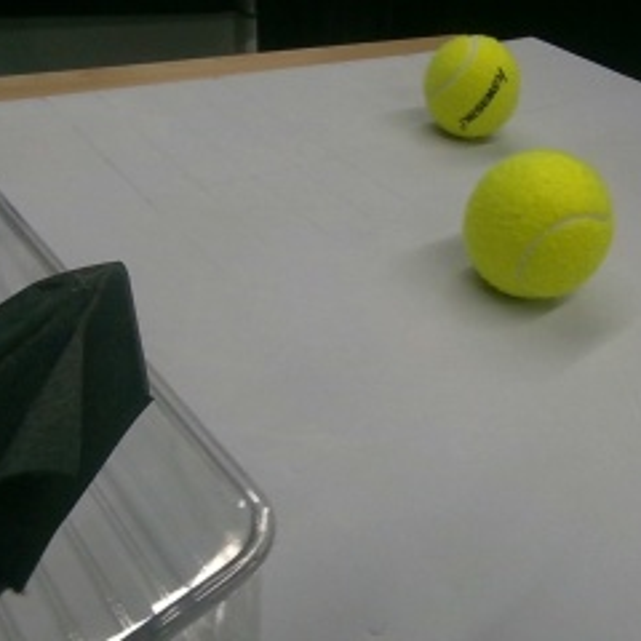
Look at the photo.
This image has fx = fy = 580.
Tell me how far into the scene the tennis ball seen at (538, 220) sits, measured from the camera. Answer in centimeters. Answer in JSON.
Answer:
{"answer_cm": 23.6}
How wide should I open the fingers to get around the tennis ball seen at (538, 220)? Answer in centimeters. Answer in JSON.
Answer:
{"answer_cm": 6.3}
